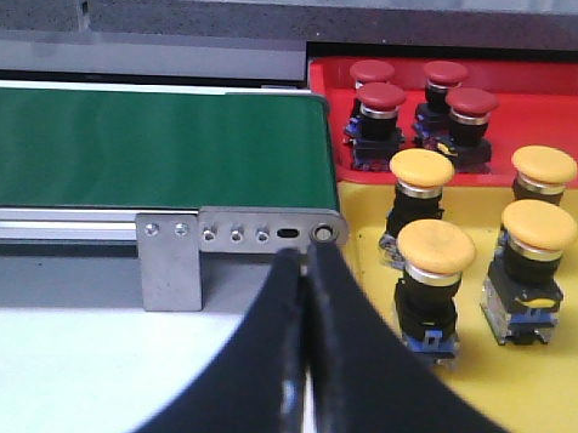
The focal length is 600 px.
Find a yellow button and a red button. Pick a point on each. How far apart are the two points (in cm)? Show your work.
Yellow button: at (432, 245), depth ≈ 29.3 cm
Red button: at (468, 101), depth ≈ 44.3 cm
Gap across the image ≈ 9.7 cm
Depth gap = 44.3 − 29.3 = 15.0 cm
Straight-line distance = √(gap across the image² + depth gap²) = √(9.7² + 15.0²) = 17.9 cm
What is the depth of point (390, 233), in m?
0.383
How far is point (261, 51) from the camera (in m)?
0.628
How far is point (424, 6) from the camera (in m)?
0.606
